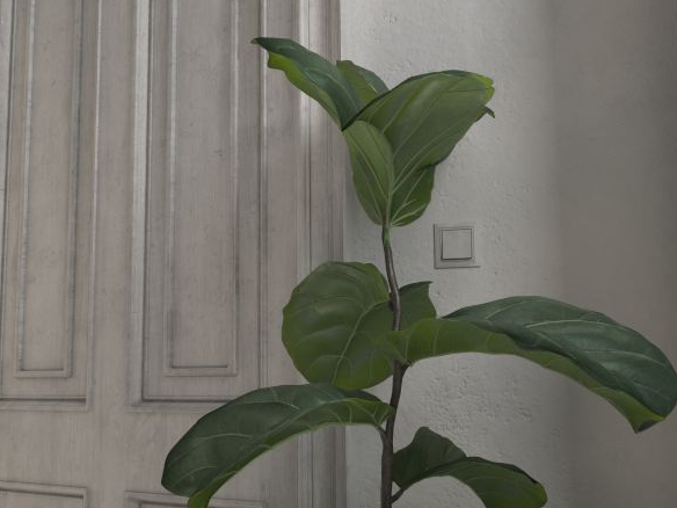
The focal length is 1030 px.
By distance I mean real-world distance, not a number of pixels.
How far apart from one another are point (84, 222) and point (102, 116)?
0.78 feet

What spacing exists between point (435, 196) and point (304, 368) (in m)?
0.38

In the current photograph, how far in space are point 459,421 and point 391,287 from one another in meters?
0.43

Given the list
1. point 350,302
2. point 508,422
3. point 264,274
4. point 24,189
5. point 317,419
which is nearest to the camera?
point 317,419

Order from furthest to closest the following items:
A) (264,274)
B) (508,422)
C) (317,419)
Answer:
(264,274) > (508,422) > (317,419)

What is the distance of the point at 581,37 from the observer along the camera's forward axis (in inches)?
69.8

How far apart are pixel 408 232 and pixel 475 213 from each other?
12 cm

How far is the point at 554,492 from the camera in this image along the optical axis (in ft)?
5.64

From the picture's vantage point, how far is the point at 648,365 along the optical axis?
1301 millimetres

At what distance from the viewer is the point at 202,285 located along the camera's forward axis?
6.76 feet

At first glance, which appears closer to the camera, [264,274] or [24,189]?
[264,274]

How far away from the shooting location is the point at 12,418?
2371 millimetres

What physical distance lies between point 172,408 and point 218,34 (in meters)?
0.75

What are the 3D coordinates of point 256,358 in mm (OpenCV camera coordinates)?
(-152, 195, 1955)

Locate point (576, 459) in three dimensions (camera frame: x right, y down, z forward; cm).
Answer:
(40, 34, 171)

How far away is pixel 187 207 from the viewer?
2.11m

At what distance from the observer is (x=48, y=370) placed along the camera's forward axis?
2340mm

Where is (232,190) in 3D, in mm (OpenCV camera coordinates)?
(-206, -124, 2015)

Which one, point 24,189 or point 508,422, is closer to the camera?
point 508,422

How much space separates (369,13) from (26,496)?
4.31 ft

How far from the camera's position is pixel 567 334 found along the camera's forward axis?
1.33 metres

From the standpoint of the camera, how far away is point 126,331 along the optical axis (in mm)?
2149
